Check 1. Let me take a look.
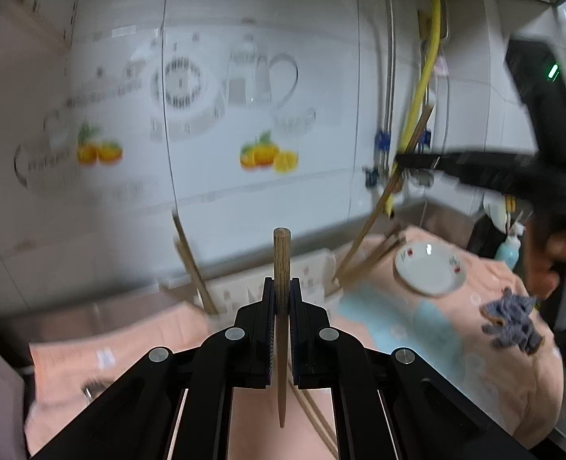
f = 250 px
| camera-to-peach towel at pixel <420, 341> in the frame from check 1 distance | 0.360 m. |
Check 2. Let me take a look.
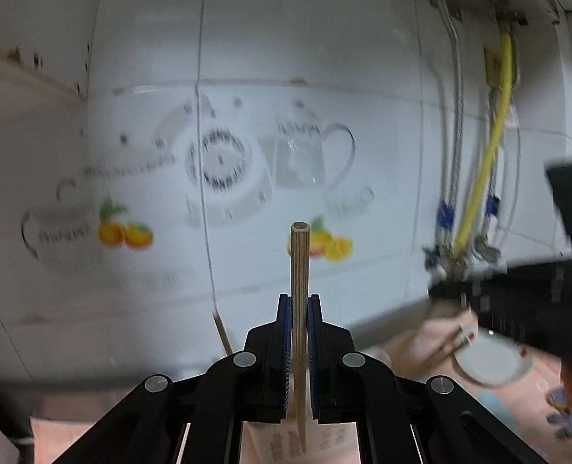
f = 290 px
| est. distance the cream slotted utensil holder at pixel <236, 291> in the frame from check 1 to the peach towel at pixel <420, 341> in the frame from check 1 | 0.332 m. |
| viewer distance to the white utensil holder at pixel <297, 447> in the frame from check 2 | 0.274 m. |
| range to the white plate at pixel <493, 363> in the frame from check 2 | 0.420 m. |
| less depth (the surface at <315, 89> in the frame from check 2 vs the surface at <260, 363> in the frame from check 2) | The surface at <260, 363> in the frame from check 2. |
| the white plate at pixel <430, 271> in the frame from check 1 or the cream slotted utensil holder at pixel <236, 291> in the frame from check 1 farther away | The white plate. |
